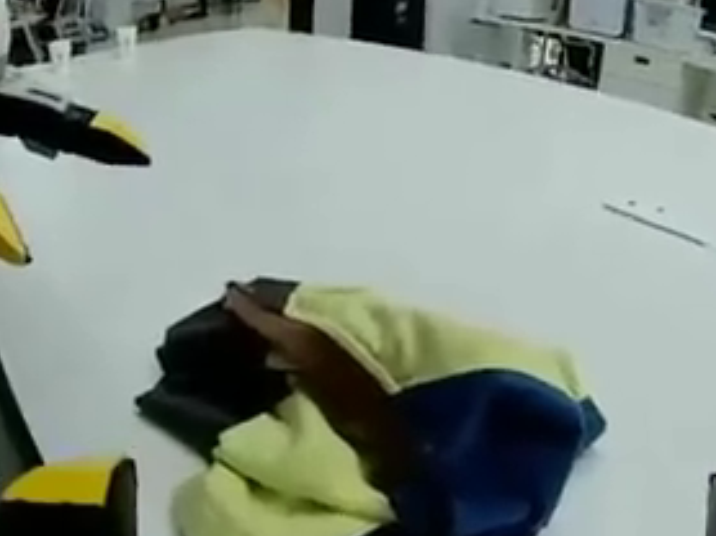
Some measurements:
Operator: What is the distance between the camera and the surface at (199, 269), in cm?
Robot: about 43.8 centimeters
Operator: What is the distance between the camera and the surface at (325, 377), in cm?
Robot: about 26.0 centimeters
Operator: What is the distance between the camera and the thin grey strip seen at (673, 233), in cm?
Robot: about 50.3 centimeters
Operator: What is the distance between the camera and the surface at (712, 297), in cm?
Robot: about 40.2 centimeters
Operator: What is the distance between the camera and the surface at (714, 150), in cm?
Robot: about 76.5 centimeters
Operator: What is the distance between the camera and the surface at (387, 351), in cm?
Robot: about 24.4 centimeters
